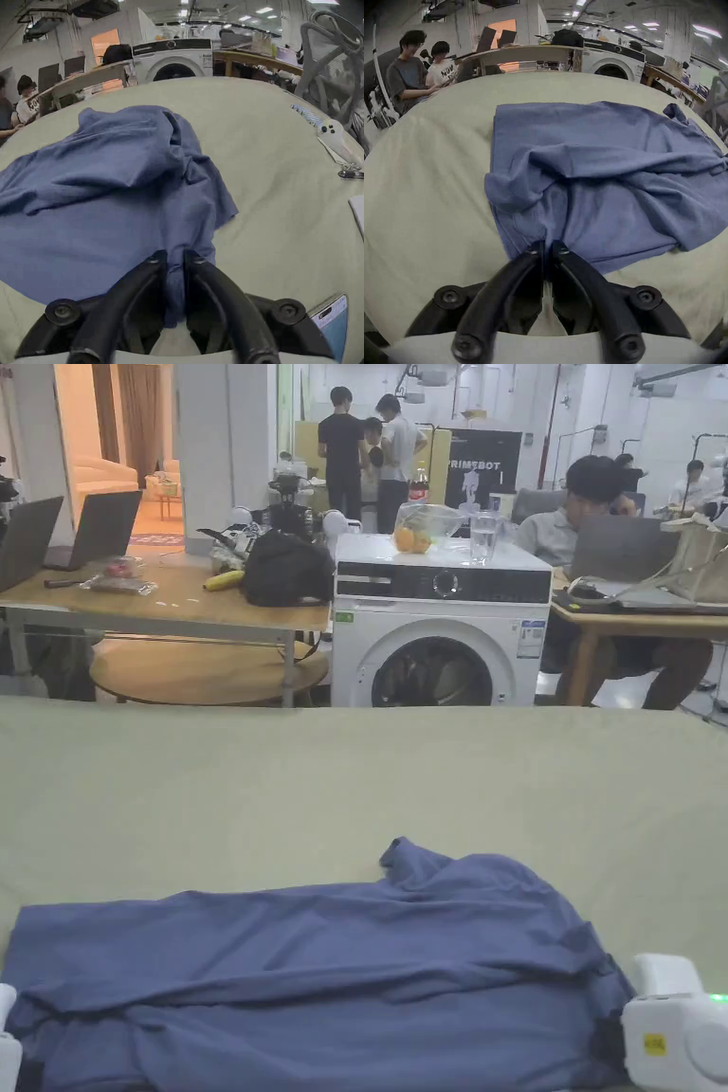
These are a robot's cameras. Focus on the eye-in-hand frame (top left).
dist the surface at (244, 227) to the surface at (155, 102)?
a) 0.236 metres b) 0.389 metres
b
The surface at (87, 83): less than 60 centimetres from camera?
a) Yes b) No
b
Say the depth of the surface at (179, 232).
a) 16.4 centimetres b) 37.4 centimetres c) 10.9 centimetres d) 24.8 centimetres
c
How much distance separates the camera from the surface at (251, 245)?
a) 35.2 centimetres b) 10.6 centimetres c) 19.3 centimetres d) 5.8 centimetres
b
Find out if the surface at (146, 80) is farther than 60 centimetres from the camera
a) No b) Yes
b
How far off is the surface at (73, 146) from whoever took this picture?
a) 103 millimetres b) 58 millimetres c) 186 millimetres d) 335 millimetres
c
